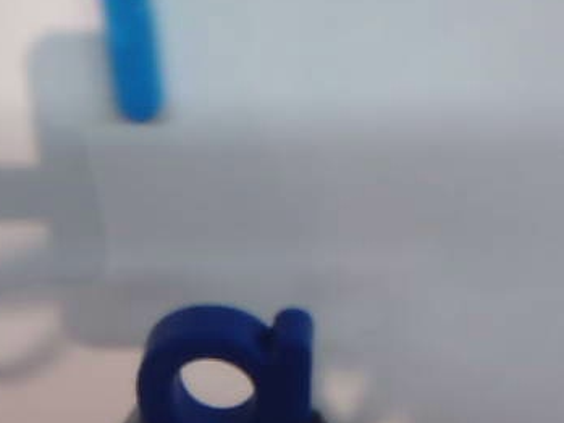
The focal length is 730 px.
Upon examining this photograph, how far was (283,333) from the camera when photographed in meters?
0.094

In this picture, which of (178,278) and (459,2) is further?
(178,278)

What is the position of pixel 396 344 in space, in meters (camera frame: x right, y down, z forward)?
(0.023, 0.027, 0.152)

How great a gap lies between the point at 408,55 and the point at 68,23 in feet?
0.191

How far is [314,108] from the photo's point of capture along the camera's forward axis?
129 mm

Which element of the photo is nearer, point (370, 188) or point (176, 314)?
point (176, 314)

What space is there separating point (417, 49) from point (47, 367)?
0.099m

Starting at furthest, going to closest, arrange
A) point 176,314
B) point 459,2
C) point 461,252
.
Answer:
point 461,252 → point 459,2 → point 176,314

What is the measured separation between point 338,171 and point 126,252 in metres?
0.044

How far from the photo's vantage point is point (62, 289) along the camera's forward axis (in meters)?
0.148

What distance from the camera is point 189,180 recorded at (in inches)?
5.35

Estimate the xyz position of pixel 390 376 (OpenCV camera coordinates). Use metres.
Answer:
(0.023, 0.034, 0.156)

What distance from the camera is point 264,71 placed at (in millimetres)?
126

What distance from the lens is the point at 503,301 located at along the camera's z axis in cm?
14.7

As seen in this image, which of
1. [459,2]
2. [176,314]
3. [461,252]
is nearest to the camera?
[176,314]

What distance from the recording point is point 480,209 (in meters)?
0.138

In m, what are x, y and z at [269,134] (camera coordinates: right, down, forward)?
(-0.002, -0.014, 0.132)

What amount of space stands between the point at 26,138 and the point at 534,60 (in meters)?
0.091

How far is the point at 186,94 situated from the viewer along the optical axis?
128 mm

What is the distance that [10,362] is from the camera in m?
0.156

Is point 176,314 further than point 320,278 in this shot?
No

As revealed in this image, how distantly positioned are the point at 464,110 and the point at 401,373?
59 mm

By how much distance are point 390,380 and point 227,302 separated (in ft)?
0.126
